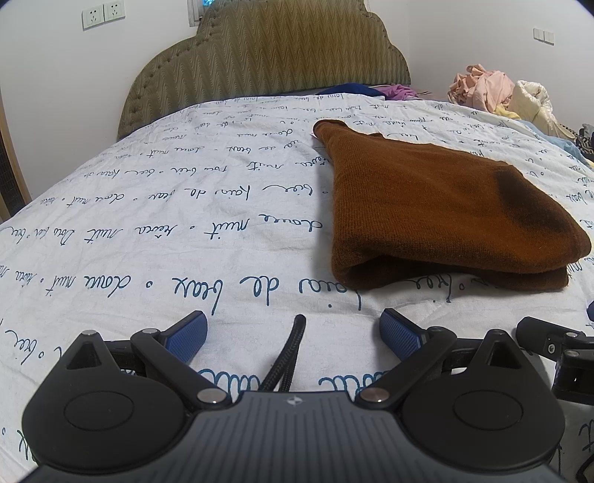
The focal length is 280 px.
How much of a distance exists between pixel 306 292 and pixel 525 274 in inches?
6.08

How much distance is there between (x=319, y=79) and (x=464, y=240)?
4.936ft

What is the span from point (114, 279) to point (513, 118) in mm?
1002

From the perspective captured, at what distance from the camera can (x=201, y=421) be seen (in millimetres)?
50

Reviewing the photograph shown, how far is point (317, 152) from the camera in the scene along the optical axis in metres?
0.355

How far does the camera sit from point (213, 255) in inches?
7.65

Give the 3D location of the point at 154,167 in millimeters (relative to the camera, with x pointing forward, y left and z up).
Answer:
(338, 192, 110)

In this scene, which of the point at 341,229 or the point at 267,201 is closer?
the point at 341,229

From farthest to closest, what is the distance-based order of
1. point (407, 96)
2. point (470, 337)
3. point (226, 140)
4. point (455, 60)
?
point (455, 60) → point (407, 96) → point (226, 140) → point (470, 337)

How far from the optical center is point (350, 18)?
1.238 metres

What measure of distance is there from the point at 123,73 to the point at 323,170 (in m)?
0.990

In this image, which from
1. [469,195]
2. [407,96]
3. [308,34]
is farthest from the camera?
[308,34]

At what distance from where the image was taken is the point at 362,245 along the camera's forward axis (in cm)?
14.6

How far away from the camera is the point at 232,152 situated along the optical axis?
0.365 m

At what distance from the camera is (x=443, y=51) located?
1538 mm

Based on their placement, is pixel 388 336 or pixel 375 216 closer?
pixel 388 336

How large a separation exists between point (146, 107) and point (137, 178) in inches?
30.77

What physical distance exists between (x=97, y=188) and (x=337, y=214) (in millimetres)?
319

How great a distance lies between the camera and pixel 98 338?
7.8 cm

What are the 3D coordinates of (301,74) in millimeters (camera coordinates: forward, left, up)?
(1241, -40, 890)

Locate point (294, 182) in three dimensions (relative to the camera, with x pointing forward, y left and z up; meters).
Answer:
(0.281, -0.001, 0.066)

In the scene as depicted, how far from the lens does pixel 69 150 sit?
0.740 m

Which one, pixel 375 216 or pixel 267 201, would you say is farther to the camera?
pixel 267 201
